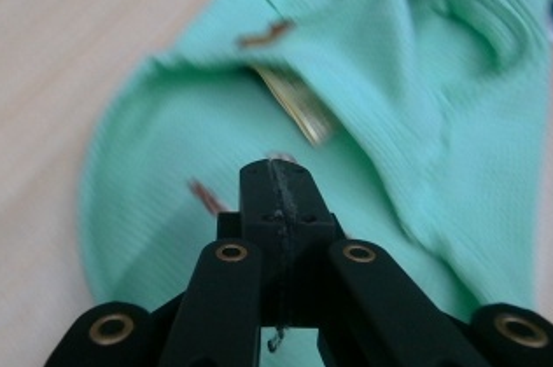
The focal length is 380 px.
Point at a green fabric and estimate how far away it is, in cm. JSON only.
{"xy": [417, 187], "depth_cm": 14.6}
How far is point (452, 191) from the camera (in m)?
0.151
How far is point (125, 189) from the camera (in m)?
0.144
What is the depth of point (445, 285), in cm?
13.7
